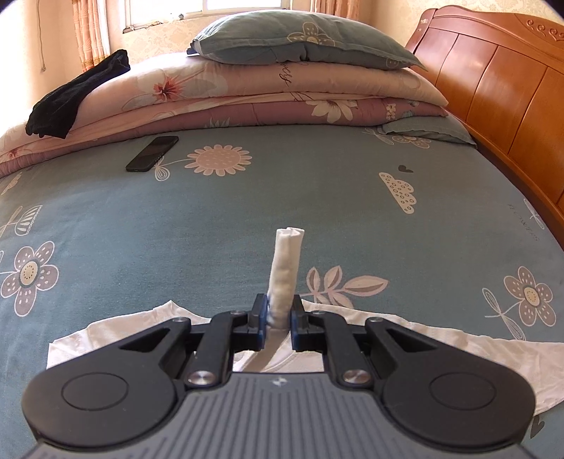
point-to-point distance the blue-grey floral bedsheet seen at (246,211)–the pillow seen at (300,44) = 48.1 cm
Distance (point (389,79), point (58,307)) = 97.9 cm
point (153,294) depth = 32.2 cm
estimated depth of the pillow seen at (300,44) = 54.6 cm
